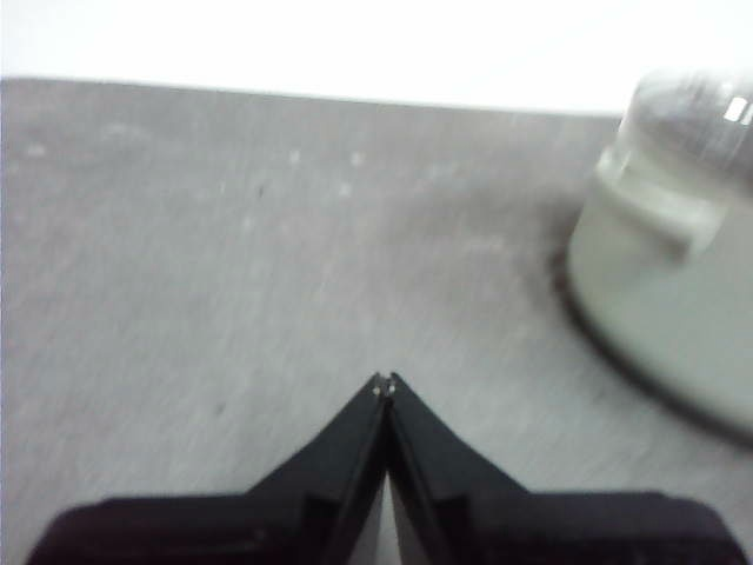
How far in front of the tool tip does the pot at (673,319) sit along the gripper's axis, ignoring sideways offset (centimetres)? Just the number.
15
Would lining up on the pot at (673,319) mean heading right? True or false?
True.
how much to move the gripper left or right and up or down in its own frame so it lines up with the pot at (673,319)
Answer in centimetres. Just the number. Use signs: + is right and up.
15, -5
